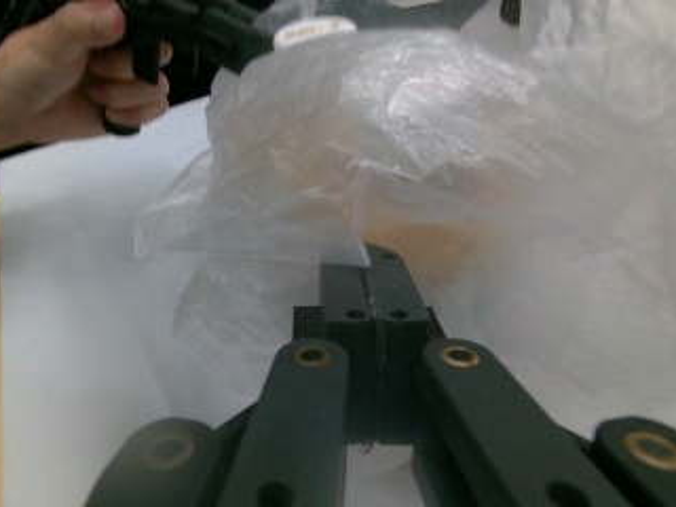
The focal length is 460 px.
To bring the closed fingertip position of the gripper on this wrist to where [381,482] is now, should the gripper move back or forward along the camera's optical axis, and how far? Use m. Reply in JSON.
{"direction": "forward", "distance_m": 0.096}

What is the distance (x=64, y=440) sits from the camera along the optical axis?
0.23m

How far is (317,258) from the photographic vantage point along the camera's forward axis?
0.380 ft

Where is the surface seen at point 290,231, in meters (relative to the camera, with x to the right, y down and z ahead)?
(-0.013, -0.006, 0.122)

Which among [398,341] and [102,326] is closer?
[398,341]

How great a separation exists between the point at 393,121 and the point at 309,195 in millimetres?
28

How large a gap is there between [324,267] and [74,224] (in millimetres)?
343

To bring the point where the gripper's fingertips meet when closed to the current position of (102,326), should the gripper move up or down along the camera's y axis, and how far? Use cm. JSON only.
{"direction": "down", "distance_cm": 4.1}

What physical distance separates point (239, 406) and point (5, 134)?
0.765 feet

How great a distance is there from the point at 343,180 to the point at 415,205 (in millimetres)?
20

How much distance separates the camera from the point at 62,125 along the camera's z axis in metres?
0.29

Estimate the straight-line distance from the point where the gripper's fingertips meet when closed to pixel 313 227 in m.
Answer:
0.02

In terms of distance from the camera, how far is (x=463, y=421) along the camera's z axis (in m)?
0.06

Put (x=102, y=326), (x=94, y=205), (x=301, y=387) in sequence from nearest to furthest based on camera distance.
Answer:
1. (x=301, y=387)
2. (x=102, y=326)
3. (x=94, y=205)

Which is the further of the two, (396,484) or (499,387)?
(396,484)

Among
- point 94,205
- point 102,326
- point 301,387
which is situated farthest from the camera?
point 94,205

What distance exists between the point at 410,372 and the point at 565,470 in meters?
0.03

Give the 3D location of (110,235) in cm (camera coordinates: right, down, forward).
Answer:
(-18.1, -1.4, 35.8)

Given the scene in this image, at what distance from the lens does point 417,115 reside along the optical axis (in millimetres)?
116

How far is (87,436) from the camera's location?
23.5 cm

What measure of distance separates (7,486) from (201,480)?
24.2 centimetres

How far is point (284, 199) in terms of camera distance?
12.6cm

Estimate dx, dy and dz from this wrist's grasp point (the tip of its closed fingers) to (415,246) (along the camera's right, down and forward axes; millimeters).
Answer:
(18, -8, 18)

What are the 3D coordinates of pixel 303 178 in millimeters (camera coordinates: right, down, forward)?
(-10, -20, 125)

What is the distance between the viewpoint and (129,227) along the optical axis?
0.36 m

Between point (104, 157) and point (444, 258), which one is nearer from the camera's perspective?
point (444, 258)

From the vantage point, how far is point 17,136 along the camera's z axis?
29.1 cm
